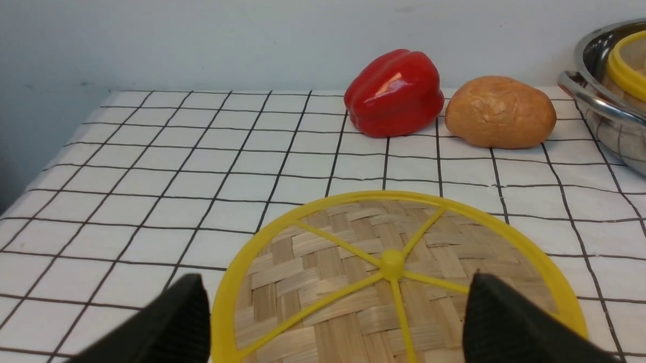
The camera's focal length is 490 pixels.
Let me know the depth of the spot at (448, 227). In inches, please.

Roughly 13.1 in.

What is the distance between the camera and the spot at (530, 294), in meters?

Close to 0.285 m.

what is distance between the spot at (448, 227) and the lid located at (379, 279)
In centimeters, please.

About 7.6 cm, straight-line.

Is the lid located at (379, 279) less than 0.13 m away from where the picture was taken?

no

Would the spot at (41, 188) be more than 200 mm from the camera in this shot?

yes

